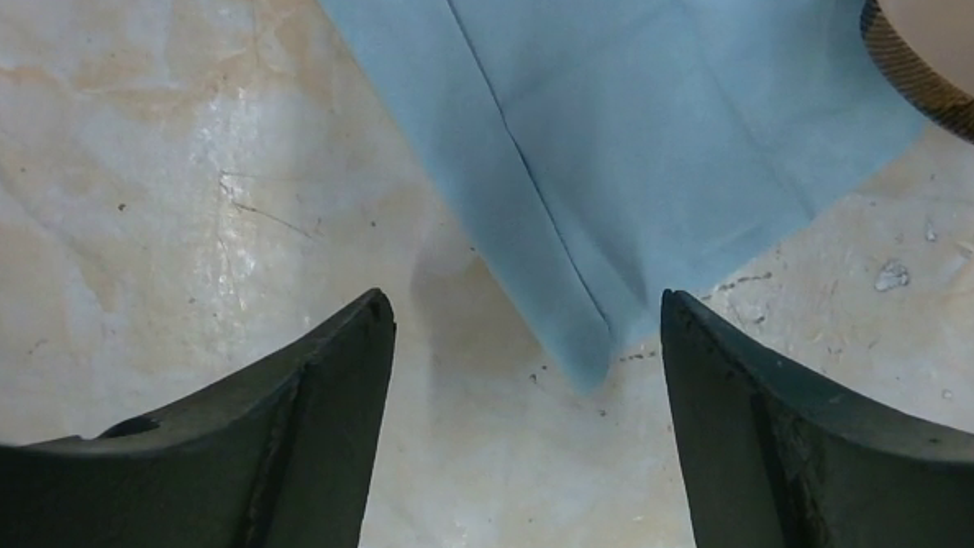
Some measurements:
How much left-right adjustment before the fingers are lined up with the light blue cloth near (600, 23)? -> right: 0.7 inches
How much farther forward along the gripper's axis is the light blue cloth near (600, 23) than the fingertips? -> 2.1 inches
